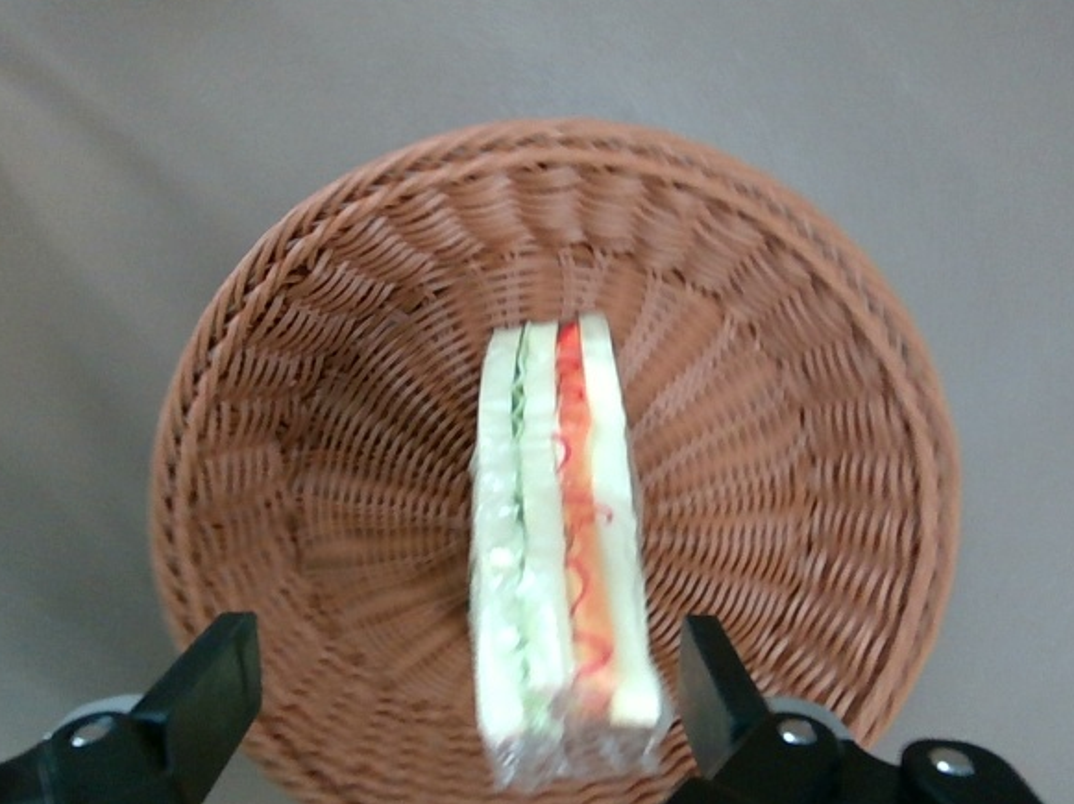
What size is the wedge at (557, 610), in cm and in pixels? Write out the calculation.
Physical size: about 15.3 cm
Edges: (515, 328), (582, 776)
Apparent size = sqrt((582 - 515)^2 + (776 - 328)^2) = 453 px
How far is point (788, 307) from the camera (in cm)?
26.3
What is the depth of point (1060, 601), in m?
0.313
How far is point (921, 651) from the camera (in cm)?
26.2
